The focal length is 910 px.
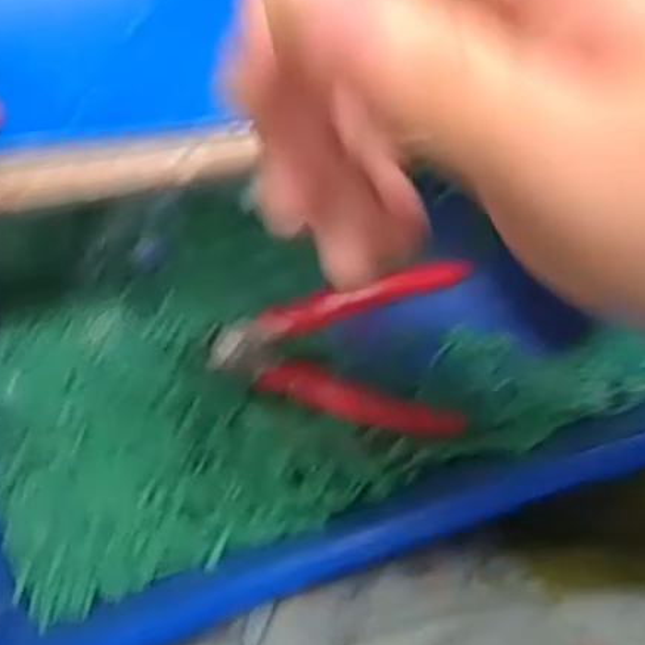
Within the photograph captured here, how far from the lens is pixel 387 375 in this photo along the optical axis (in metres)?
0.402

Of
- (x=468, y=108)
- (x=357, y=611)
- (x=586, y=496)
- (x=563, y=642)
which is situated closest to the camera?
(x=468, y=108)

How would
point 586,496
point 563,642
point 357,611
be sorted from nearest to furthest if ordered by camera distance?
1. point 563,642
2. point 357,611
3. point 586,496

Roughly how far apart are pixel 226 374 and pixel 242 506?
2.27 inches

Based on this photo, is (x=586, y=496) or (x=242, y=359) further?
(x=586, y=496)

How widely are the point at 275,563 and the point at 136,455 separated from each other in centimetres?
7.5

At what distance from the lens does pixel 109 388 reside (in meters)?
0.392

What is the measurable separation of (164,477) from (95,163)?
163mm

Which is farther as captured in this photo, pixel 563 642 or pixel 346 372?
pixel 346 372

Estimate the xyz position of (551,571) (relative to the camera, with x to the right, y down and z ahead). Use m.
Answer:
(0.110, 0.120, 0.428)

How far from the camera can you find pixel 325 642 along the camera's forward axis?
0.356m

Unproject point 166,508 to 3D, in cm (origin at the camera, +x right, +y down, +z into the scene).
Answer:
(-6.7, 8.0, 38.7)

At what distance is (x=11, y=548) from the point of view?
0.391m

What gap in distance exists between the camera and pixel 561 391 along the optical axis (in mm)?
409

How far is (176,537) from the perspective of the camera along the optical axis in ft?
1.261

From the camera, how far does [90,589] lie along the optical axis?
38.7 cm

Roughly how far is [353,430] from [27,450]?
141mm

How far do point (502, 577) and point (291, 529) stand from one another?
0.093 meters

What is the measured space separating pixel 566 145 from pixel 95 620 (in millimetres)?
328

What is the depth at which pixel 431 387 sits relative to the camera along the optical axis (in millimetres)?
402

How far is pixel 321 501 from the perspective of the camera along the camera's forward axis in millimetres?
385

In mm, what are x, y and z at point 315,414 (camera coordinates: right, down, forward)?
(-3, 40, 397)
